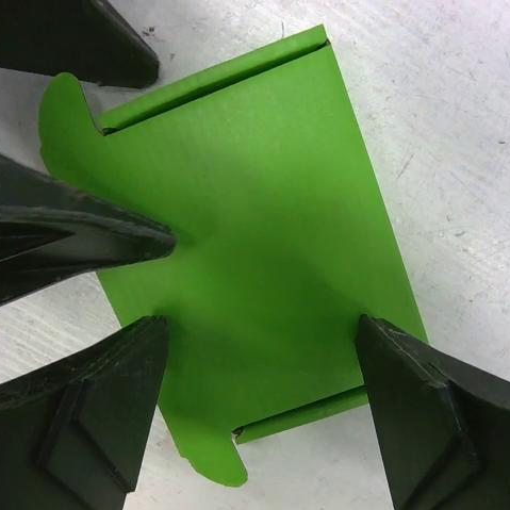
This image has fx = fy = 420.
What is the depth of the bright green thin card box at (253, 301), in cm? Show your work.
Physical size ≈ 12.9 cm
Endpoints: (180, 81), (295, 425)
Size in pixels = √((295 − 180)² + (425 − 81)²) = 363 px
Depth = focal length × physical size / size in pixels = 420 × 12.9 / 363 = 14.9 cm
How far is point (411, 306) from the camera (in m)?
0.152
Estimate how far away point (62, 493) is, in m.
0.079
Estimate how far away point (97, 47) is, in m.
0.138
